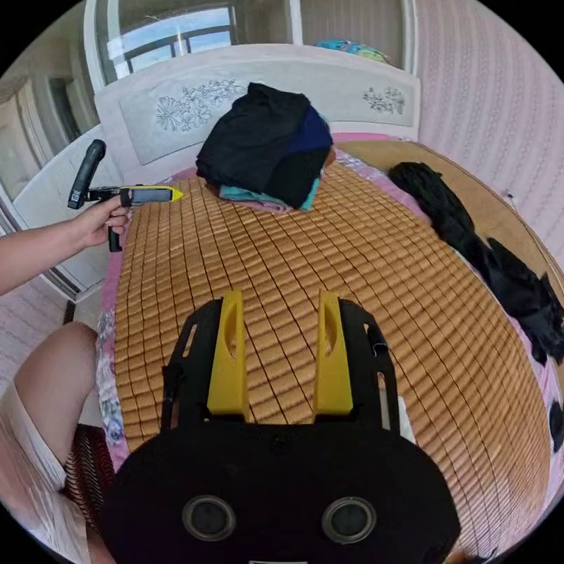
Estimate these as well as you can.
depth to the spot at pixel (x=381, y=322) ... 33.8 centimetres
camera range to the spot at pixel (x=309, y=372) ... 29.3 centimetres
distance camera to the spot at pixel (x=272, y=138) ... 42.1 centimetres
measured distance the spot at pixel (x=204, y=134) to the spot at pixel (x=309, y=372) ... 102.3 centimetres
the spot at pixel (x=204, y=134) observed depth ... 72.6 centimetres
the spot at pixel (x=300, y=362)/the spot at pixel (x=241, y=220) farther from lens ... The spot at pixel (x=241, y=220)
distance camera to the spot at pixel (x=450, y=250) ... 44.7 centimetres
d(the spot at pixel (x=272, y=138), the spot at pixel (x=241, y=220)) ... 23.6 centimetres
